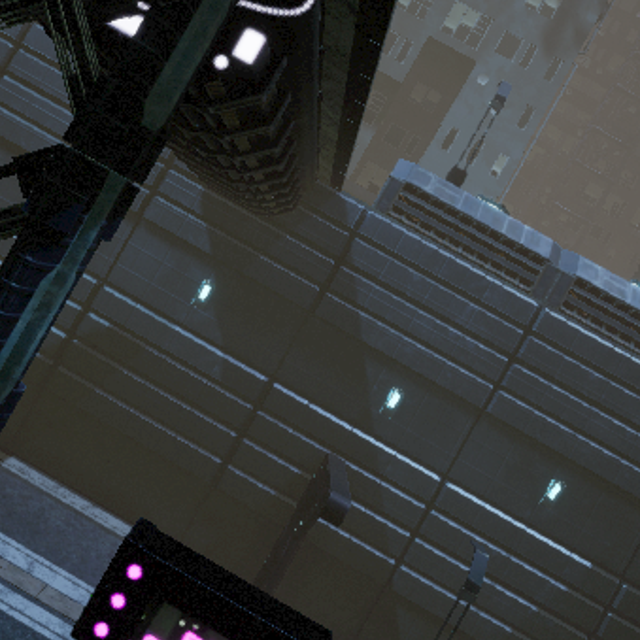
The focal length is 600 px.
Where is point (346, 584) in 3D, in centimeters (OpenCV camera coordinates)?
(75, 788, 1905)

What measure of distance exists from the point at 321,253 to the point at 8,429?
11063 millimetres

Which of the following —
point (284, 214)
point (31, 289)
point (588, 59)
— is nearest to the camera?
point (31, 289)

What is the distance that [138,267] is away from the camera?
60.4ft

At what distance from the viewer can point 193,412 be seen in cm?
1848

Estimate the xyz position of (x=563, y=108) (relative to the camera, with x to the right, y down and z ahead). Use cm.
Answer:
(2305, -2027, 5669)

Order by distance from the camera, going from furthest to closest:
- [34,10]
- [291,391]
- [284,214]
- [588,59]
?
[588,59] > [291,391] > [284,214] > [34,10]

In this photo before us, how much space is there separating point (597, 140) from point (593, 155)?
169 centimetres

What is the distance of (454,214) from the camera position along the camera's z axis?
18.8 m

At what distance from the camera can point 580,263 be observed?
1924 cm

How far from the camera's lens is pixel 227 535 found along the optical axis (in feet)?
62.1

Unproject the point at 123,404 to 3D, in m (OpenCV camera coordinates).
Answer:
(-6.02, 2.52, 18.49)

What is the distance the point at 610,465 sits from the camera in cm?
1873

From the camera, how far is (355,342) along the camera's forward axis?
18631 mm

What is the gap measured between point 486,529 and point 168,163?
14657 millimetres

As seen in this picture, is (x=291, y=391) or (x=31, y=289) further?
(x=291, y=391)

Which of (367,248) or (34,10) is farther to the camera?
(367,248)

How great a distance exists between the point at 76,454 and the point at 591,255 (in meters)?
53.6

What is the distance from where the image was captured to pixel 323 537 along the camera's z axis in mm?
18738

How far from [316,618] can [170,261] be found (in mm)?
11667

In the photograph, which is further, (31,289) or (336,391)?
(336,391)

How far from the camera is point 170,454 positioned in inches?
730

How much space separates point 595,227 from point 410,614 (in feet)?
158
